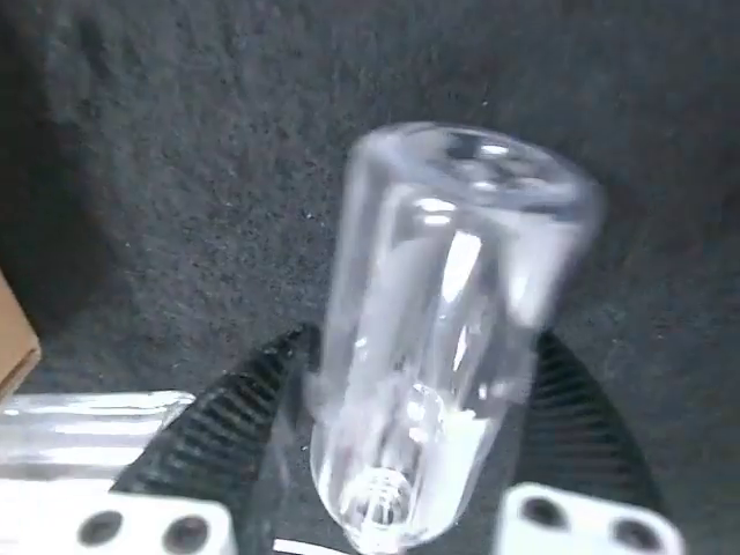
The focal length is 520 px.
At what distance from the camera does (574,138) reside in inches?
4.21

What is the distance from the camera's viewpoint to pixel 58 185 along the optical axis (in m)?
0.12

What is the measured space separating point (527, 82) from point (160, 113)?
7.6cm

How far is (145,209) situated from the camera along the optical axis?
124 mm

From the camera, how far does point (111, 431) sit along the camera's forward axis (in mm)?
156

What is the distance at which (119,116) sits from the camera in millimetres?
112

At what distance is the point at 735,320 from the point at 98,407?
0.17 metres

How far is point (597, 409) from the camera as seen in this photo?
97 millimetres

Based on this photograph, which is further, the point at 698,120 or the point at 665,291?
the point at 665,291

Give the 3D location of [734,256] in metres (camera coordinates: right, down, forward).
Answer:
(0.083, -0.004, 0.117)

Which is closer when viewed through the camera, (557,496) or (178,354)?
(557,496)

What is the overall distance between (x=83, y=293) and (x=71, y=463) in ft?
0.20

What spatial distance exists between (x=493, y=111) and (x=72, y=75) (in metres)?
0.09

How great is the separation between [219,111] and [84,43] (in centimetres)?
2.9

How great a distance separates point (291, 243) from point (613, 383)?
0.302 feet

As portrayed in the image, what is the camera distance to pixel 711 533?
0.17 metres

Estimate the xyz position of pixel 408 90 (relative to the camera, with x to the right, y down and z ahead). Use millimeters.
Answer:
(9, -36, 105)

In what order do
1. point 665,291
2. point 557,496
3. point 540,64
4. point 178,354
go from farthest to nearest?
point 178,354 → point 665,291 → point 540,64 → point 557,496

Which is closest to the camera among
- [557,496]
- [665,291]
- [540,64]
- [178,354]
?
[557,496]

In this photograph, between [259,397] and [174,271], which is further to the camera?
[174,271]

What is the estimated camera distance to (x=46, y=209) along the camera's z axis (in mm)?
126

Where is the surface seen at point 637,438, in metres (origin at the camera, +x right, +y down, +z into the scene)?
(0.078, 0.047, 0.149)

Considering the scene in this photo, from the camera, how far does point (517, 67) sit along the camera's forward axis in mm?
101
